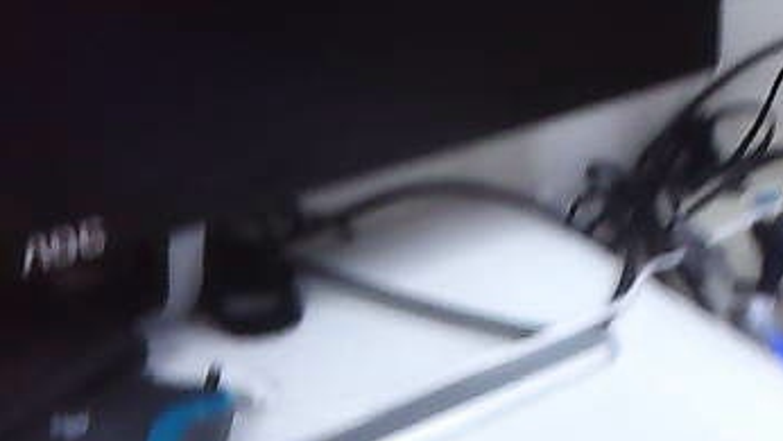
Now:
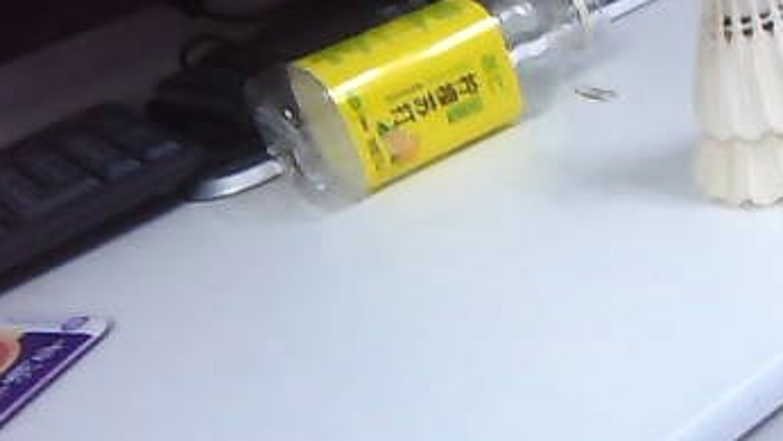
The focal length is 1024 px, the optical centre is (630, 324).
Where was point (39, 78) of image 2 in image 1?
out of view
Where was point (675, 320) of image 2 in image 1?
out of view
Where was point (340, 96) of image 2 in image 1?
out of view
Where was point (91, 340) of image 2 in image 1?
out of view
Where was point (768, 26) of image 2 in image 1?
out of view
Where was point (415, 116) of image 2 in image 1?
out of view
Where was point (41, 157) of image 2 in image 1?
out of view
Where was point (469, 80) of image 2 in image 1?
out of view
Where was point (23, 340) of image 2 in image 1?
out of view
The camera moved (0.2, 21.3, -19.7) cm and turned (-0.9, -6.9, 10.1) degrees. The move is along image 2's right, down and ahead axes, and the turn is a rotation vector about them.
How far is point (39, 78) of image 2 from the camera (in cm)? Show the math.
In image 1: out of view, so can't triangulate
Depth by eye ~ 54.6 cm
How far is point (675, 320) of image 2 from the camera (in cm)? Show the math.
In image 1: out of view, so can't triangulate
Depth by eye ~ 33.2 cm
